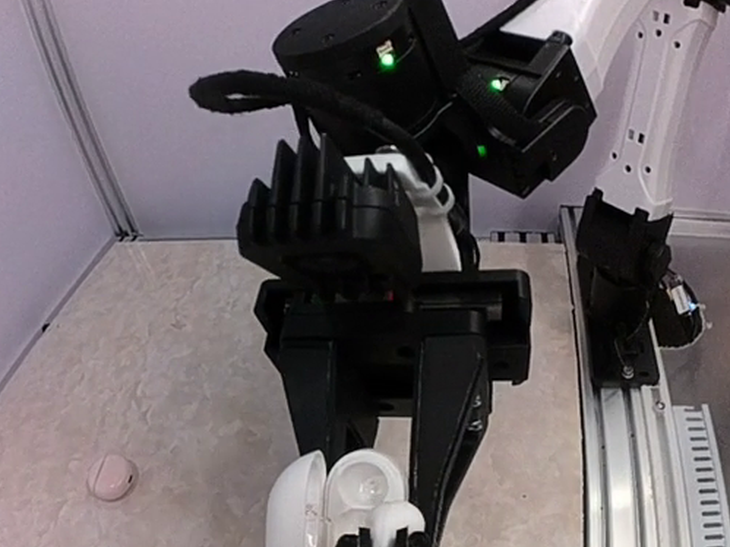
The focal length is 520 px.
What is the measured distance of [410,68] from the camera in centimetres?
19.6

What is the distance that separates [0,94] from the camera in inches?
23.21

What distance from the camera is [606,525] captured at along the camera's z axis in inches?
13.66

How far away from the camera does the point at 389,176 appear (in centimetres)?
12.0

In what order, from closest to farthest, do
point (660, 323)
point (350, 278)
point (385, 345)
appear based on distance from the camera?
point (350, 278)
point (385, 345)
point (660, 323)

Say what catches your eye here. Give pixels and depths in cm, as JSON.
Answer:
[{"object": "case", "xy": [288, 536], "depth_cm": 12.5}, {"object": "earbud", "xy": [401, 518], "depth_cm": 9.6}]

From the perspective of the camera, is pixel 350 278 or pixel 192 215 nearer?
pixel 350 278

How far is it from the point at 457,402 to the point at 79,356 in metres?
0.608

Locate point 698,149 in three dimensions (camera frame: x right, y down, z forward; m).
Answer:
(0.444, -0.171, 0.580)

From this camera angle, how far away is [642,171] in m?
0.380

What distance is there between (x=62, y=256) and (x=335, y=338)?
74.2 cm

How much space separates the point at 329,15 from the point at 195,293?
531mm

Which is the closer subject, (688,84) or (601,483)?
(688,84)

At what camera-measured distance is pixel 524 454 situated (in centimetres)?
41.4

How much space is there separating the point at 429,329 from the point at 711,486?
1.197 ft

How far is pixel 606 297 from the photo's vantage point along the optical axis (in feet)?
1.568

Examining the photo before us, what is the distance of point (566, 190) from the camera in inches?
26.41

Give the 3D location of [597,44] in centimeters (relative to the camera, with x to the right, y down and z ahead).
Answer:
(12.6, -12.6, 24.4)
